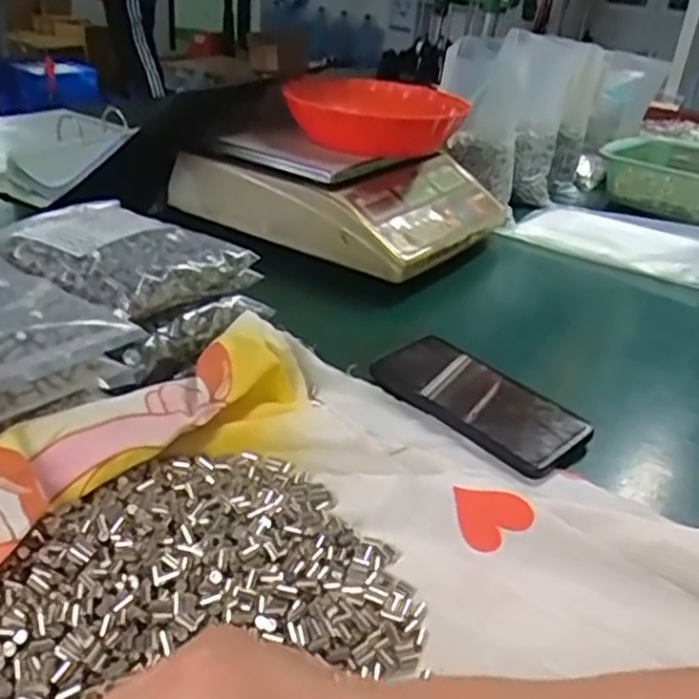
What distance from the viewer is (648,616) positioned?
38.3 centimetres

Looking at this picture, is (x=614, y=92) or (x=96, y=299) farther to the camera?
(x=614, y=92)

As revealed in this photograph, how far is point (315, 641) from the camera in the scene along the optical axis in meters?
0.349

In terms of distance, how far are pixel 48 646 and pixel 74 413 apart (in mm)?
143

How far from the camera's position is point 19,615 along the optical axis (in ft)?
1.099

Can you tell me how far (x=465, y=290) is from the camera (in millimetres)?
864

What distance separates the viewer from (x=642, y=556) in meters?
0.406

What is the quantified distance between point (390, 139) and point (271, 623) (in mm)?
564

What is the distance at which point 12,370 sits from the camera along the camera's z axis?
394mm

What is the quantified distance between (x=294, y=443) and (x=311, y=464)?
19mm

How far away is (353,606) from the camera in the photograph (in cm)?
36.9

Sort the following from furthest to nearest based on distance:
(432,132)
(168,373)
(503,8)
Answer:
(503,8) → (432,132) → (168,373)

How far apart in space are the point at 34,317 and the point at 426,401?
0.276 metres

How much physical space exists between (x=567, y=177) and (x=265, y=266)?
1.827 feet

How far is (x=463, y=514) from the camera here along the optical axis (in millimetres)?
431

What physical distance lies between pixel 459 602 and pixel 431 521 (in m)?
0.055

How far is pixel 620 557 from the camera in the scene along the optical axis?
1.334ft

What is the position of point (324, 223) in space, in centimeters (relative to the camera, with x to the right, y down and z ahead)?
(-2.6, -12.8, 74.0)

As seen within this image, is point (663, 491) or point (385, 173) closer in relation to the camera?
point (663, 491)

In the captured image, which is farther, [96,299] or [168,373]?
[168,373]

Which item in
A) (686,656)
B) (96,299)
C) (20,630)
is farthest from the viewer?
(96,299)

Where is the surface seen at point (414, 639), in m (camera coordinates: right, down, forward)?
(0.033, 0.144, 0.360)

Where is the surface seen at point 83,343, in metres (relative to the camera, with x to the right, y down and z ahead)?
(-0.155, -0.004, 0.420)
